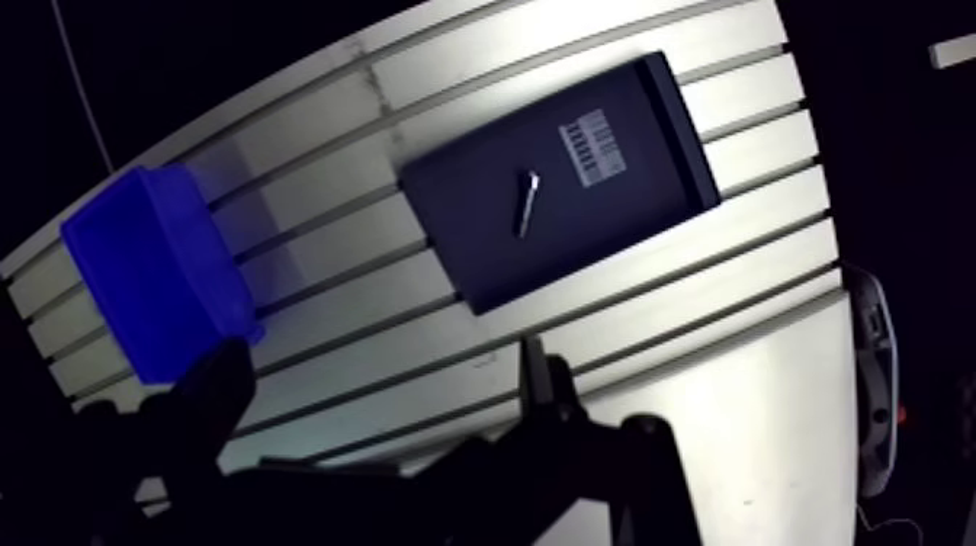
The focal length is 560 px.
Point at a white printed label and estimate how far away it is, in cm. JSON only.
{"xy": [587, 135], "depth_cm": 40.1}
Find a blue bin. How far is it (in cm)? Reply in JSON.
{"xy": [150, 254], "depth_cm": 43.4}
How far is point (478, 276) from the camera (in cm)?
43.4
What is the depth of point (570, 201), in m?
0.417
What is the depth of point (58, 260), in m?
0.438
